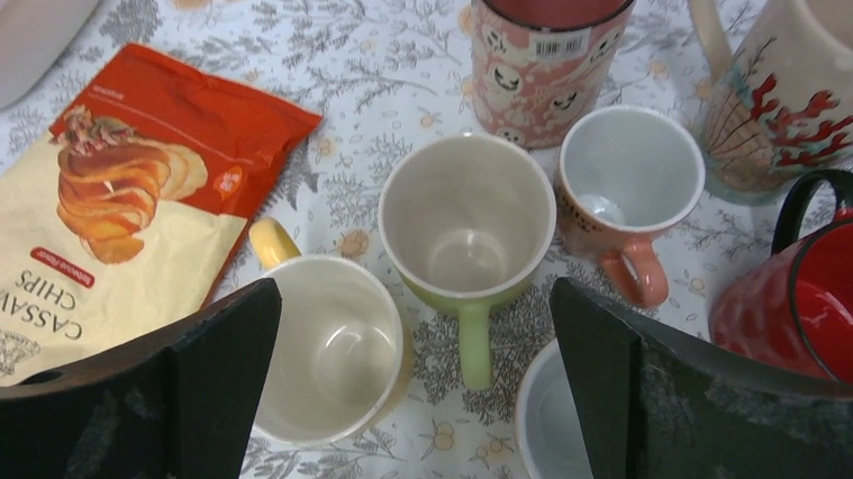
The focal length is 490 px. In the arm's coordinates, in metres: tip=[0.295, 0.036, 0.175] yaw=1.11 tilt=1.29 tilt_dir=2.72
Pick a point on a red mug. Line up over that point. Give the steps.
Red mug: pixel (781, 307)
Going straight down, the gripper lands at: (449, 363)
Offset right in the picture ~ 0.153 m
Offset up in the picture ~ 0.010 m
Picture right, in the arm's axes = (cos(yaw), sin(yaw)) = (cos(1.11), sin(1.11)) = (0.445, 0.896)
Picture up, in the arm's axes = (-sin(yaw), cos(yaw)) = (-0.896, 0.445)
Move = offset right * picture right + offset up * picture up = 0.153 * (0.445, 0.896) + 0.010 * (-0.896, 0.445) = (0.059, 0.142) m
New position = tip + move = (0.295, 0.036) + (0.059, 0.142) = (0.354, 0.178) m
Distance to move = sqrt(0.059**2 + 0.142**2) = 0.154 m
Lined up before moving (within 0.02 m)? 0.154 >= 0.02, so no
